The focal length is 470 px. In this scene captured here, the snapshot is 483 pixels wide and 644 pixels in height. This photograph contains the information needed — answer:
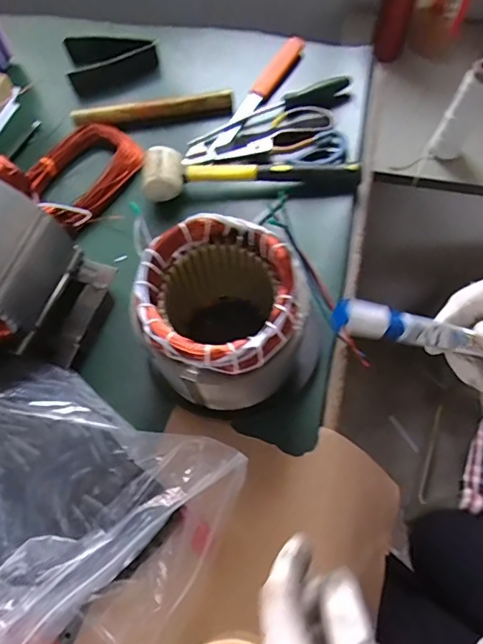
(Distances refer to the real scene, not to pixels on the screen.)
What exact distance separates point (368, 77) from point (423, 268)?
513 millimetres

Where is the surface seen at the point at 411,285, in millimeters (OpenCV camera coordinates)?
(415, -90, 1147)

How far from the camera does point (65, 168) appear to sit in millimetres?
680

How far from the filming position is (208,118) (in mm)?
740

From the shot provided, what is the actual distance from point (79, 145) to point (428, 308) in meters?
0.92

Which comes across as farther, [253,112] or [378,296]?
[378,296]

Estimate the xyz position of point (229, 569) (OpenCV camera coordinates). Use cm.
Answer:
(-1.2, 24.5, 46.7)

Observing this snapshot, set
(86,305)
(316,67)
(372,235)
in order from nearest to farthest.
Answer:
1. (86,305)
2. (316,67)
3. (372,235)

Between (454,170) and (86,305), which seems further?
(454,170)

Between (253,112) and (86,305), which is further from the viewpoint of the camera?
(253,112)

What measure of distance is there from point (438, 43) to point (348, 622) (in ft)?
3.49

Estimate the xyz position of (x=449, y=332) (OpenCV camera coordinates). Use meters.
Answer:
(0.125, 0.006, 0.284)

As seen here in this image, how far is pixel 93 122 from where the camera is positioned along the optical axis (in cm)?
69.5

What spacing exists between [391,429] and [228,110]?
3.267 ft

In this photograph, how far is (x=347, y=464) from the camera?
1.748 ft

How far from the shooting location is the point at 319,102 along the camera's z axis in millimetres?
701

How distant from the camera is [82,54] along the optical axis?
2.467ft

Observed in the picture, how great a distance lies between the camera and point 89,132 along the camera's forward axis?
65.8 centimetres

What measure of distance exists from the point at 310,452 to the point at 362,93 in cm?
53.1

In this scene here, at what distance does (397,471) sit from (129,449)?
3.648 feet

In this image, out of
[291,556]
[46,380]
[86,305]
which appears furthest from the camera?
[86,305]

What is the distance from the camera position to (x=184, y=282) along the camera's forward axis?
1.790 feet

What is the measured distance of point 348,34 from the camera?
3.374 feet
